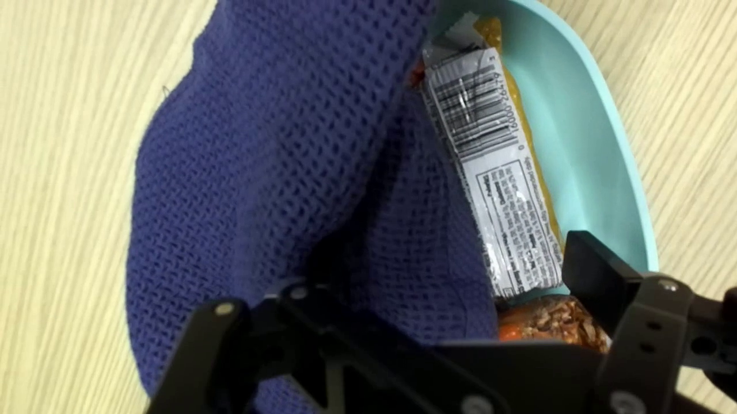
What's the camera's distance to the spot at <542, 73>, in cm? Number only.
18.1
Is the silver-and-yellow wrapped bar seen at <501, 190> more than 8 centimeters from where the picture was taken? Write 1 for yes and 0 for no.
1
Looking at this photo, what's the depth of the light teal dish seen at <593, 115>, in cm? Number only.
16.7
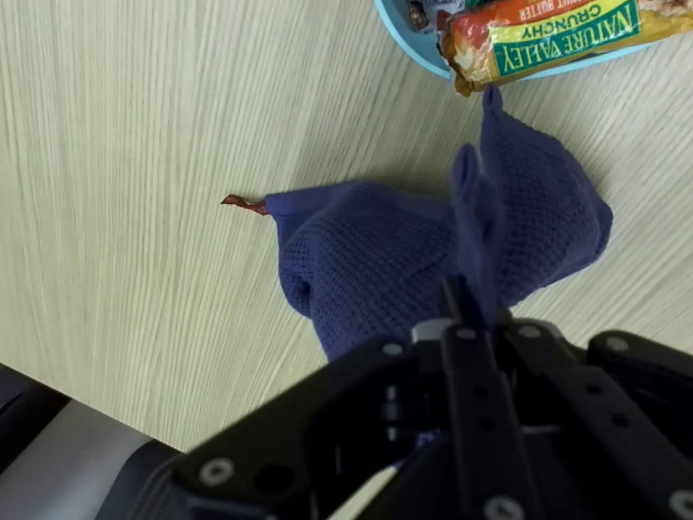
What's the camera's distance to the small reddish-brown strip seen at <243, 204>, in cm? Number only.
44.4
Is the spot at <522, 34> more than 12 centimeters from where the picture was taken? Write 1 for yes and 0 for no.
1
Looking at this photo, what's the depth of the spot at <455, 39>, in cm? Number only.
27.3
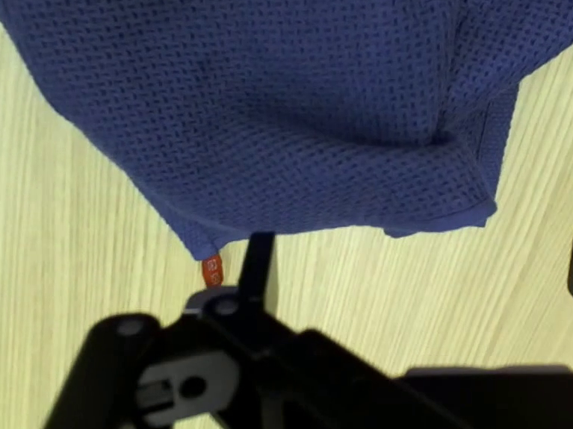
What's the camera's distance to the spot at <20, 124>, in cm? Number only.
28.4
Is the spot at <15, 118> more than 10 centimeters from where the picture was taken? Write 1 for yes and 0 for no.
1
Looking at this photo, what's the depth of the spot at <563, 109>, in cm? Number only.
30.0
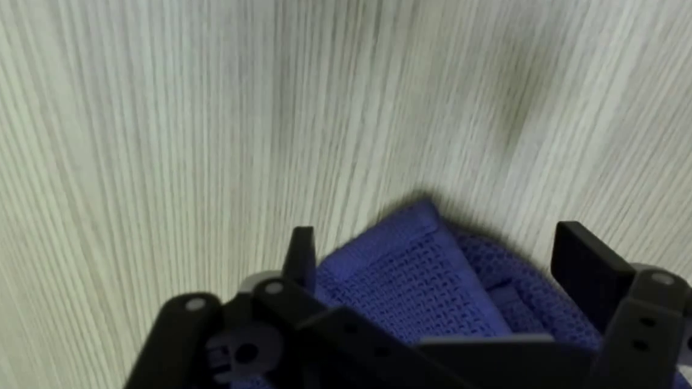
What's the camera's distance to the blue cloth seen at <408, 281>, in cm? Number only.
21.5
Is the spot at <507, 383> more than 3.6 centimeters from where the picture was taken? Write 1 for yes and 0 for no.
1
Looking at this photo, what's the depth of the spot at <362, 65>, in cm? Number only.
18.0
